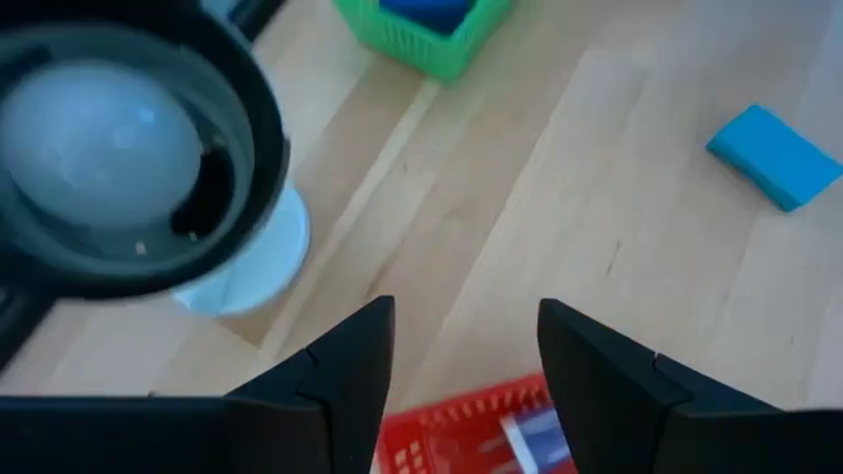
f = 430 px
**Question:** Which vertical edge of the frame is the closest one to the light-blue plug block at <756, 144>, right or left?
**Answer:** Right.

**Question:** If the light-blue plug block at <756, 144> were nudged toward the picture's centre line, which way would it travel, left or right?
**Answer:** Left.

